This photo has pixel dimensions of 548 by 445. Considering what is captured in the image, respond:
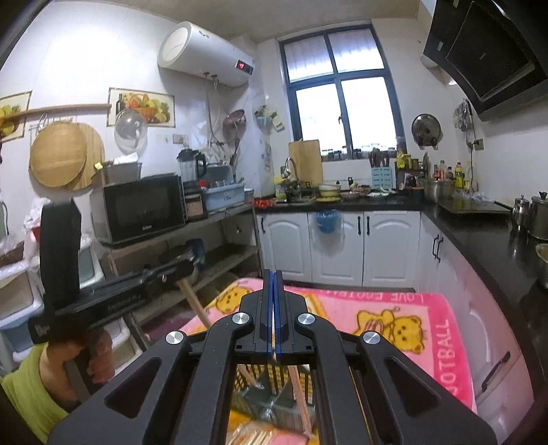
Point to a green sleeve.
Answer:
[30, 386]

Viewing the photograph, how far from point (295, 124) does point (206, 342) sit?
2.277m

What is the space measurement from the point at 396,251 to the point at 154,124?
6.370 feet

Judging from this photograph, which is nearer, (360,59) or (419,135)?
(419,135)

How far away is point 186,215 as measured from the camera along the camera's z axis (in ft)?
3.747

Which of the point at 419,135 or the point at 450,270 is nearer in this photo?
the point at 450,270

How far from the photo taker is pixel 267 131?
6.715 ft

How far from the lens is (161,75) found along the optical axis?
3.845ft

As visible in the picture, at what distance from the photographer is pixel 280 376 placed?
294mm

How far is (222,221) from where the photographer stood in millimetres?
1882

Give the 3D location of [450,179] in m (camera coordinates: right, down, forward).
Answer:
(1.221, -0.308, 1.029)

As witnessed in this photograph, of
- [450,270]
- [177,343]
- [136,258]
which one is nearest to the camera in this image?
[177,343]

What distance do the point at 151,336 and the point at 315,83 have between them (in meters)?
2.547

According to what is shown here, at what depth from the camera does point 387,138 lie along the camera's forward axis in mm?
1647

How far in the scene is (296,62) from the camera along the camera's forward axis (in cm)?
186.7

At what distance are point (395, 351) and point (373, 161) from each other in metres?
1.969

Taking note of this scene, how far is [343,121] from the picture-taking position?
1.818 meters

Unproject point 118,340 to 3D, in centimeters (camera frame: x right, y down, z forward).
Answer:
(-74.6, 56.3, 69.7)
